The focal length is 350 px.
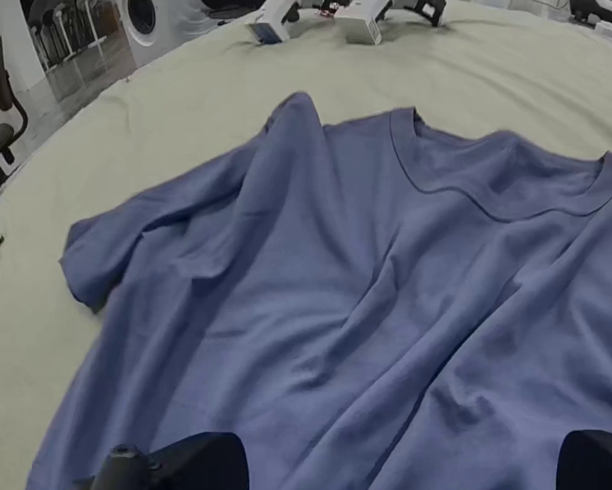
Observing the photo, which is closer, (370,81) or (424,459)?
(424,459)

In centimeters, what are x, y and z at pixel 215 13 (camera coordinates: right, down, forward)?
(-48.5, -105.3, 137.6)

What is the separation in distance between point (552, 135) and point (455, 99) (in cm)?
10.6

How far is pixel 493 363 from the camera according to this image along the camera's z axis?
5.15 inches

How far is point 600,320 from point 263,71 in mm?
469

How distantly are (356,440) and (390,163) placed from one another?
0.17m

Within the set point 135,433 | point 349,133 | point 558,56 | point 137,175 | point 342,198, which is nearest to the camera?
point 135,433

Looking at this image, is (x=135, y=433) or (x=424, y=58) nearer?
(x=135, y=433)

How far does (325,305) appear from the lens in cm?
17.0

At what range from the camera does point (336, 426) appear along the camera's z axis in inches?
4.85

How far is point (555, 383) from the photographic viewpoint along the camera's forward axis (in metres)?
0.12

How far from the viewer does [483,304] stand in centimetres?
14.7

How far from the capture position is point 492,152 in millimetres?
216

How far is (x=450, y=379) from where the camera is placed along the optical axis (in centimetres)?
12.8

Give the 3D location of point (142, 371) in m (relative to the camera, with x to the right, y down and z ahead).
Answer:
(-0.084, 0.059, 0.155)

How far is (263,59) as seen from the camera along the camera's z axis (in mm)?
484

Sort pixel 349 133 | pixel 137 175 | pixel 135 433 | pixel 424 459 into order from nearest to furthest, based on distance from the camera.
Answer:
pixel 424 459 < pixel 135 433 < pixel 349 133 < pixel 137 175

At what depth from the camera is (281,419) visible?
13.6 centimetres

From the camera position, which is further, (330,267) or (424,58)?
(424,58)

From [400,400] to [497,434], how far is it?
0.04 meters

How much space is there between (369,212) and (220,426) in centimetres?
14.0

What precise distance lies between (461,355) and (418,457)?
49mm

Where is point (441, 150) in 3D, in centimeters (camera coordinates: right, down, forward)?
(9.5, -7.1, 23.1)
